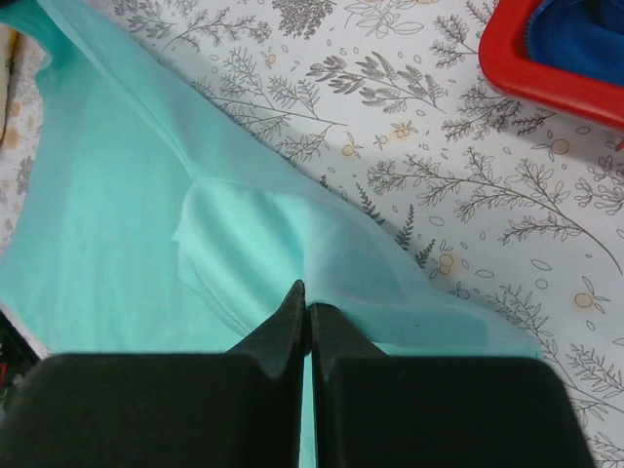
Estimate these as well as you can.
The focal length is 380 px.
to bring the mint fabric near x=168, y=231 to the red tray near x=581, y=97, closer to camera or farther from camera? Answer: closer
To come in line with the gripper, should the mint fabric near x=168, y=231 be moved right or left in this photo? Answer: right
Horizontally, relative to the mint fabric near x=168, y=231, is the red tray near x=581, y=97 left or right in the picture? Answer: right
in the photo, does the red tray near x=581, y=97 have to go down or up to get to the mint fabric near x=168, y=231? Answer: down
